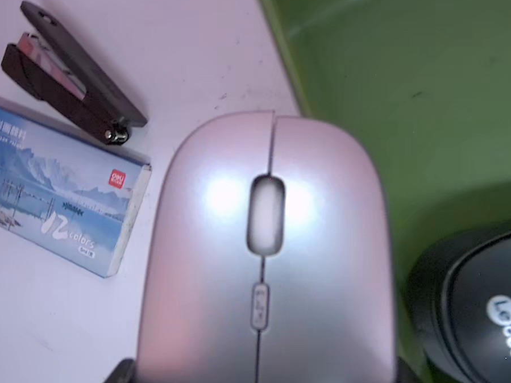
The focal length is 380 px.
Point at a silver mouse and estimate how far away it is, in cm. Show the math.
Pixel: (262, 227)
Edges: (142, 311), (394, 311)
Span in pixels = 394 - 142 = 252 px
Real span ≈ 5.4 cm
Distance = focal length * real span / span in pixels = 380 * 5.4 / 252 = 8.1 cm
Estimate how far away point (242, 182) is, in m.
0.088
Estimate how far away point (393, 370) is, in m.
0.077
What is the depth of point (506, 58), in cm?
16.0
